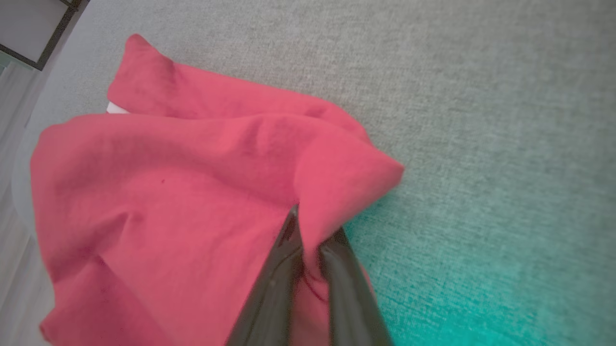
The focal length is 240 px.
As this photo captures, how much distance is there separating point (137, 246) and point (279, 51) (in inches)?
4.84

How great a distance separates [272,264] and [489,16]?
0.12 metres

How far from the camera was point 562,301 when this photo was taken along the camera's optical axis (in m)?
0.07

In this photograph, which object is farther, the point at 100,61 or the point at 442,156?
the point at 100,61

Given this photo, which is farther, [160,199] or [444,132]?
[160,199]

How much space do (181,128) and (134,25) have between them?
0.20 meters

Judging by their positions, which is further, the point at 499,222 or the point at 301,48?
the point at 301,48

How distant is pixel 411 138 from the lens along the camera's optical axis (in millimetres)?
91

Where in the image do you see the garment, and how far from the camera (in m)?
(168, 192), 0.112 m

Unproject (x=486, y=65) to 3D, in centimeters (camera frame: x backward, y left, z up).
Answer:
(-8.5, -6.6, 4.7)

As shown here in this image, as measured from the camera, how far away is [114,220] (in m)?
0.12

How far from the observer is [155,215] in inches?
4.42

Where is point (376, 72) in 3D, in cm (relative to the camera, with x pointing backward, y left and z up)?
(-10.2, -2.9, 5.2)

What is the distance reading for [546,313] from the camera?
0.219 feet

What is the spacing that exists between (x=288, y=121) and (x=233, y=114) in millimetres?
36

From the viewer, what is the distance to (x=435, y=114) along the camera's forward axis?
0.09m

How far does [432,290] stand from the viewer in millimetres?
80

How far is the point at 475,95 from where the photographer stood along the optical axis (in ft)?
0.28
